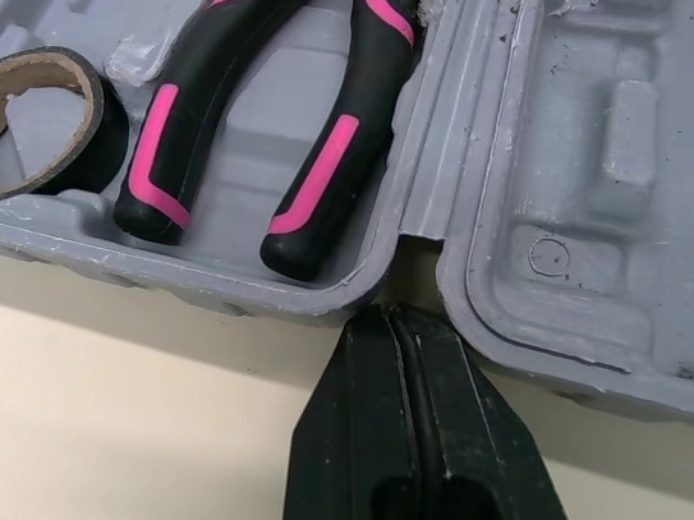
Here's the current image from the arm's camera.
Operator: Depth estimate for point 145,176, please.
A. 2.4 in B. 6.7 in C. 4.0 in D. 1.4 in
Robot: C.
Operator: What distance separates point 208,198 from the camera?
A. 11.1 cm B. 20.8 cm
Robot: A.
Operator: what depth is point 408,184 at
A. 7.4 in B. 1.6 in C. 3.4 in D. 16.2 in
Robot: C.
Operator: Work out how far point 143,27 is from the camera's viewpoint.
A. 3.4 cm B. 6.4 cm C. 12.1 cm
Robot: C.
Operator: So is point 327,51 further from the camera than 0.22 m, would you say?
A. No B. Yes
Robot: A.
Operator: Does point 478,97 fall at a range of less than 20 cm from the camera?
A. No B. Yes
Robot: B.
